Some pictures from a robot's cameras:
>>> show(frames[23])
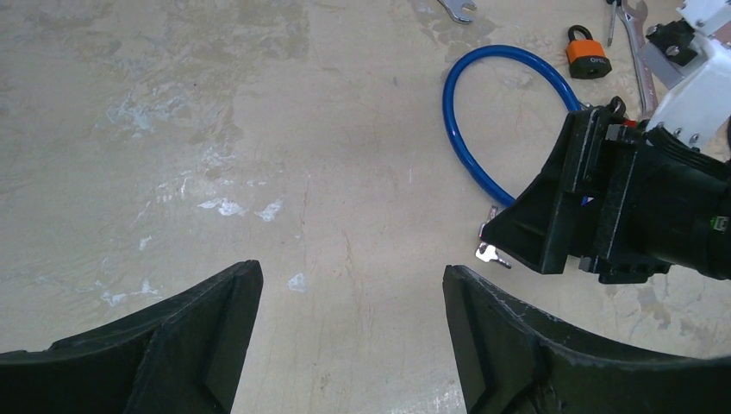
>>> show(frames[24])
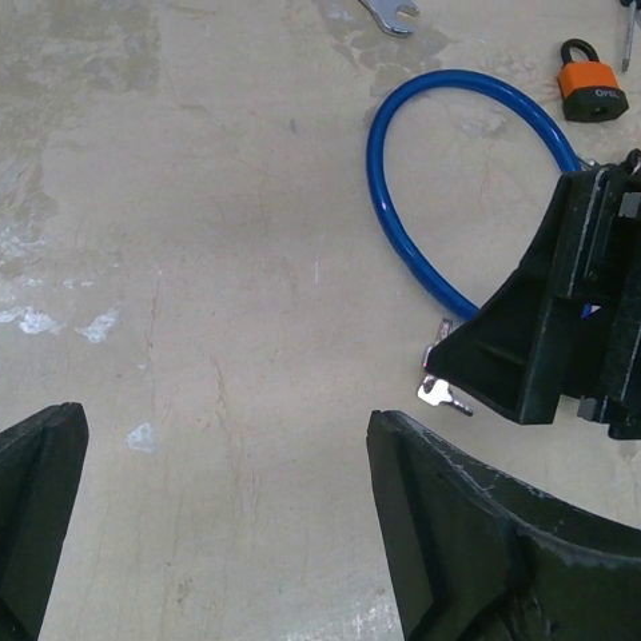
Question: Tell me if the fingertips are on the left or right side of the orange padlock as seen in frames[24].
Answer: Left

